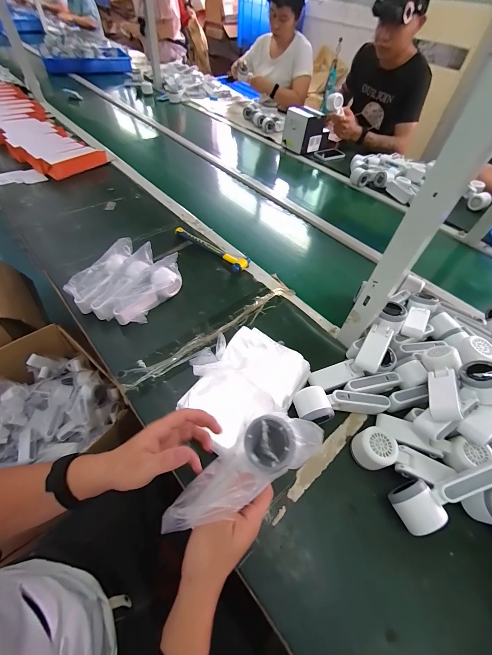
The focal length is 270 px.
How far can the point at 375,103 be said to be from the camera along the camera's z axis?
4.398ft

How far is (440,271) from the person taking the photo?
984 millimetres

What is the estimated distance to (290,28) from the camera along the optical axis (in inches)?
55.10

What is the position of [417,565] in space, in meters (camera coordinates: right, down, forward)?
(0.233, 0.325, 0.373)

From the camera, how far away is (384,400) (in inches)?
19.08

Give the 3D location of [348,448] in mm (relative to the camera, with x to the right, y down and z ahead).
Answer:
(175, 207, 469)

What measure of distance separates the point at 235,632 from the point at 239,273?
70.6cm

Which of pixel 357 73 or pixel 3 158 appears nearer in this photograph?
pixel 3 158

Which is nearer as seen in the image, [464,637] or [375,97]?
[464,637]

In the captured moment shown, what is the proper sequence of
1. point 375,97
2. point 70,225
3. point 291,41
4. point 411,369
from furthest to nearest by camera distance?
point 291,41
point 375,97
point 70,225
point 411,369

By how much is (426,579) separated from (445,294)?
627mm

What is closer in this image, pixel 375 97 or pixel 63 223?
pixel 63 223

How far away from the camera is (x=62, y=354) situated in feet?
3.246

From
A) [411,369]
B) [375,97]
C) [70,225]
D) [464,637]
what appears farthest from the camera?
[375,97]

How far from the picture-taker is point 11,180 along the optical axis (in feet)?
3.023

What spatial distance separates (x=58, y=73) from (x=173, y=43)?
839mm

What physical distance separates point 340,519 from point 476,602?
18.4 centimetres

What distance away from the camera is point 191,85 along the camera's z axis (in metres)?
1.657

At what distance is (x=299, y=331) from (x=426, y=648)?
0.468m

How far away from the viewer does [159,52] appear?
2.067 metres

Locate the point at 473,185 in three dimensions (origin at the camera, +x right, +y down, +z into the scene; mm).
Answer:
(876, -546, 1059)

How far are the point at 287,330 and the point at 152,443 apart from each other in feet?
1.191

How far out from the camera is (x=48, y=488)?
0.325 metres
